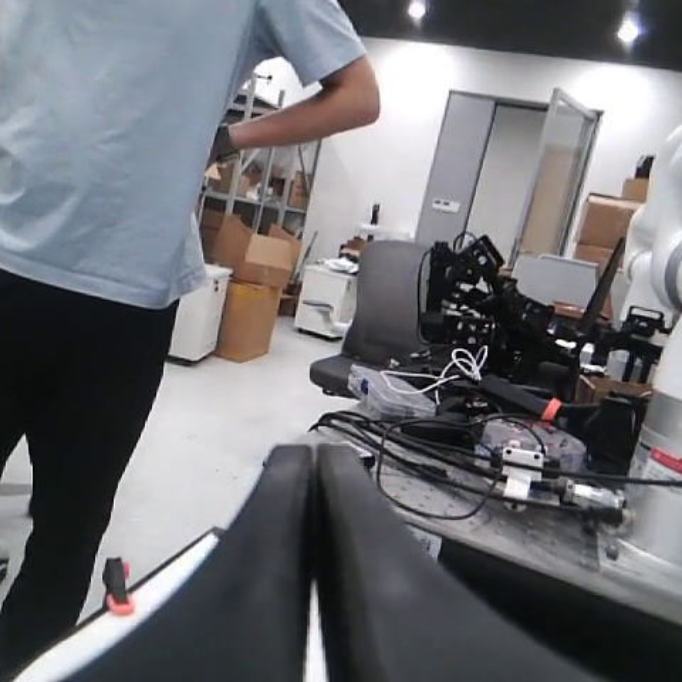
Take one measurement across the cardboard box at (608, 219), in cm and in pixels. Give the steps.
Actual span: about 22.8 cm
Edges: (603, 247), (614, 197)
Apparent span = sqrt((614 - 603)^2 + (247 - 197)^2) = 51 px
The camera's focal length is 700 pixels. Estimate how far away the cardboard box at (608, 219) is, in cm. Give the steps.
Depth = focal length * actual span / apparent span = 700 * 22.8 / 51 = 312.9 cm
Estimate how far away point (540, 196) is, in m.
5.354
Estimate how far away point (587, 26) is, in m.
5.854
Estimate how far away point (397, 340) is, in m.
2.760
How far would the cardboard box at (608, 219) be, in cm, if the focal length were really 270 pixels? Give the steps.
Depth = focal length * actual span / apparent span = 270 * 22.8 / 51 = 120.7 cm
